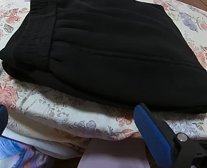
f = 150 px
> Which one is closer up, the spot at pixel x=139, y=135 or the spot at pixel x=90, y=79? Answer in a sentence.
That's the spot at pixel x=90, y=79.
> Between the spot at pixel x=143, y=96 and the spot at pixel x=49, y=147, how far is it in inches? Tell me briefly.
Roughly 8.3 in in a straight line.
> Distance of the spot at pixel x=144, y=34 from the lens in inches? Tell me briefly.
Close to 8.1 in.
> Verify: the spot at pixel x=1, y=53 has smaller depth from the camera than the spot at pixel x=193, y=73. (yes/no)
Yes.
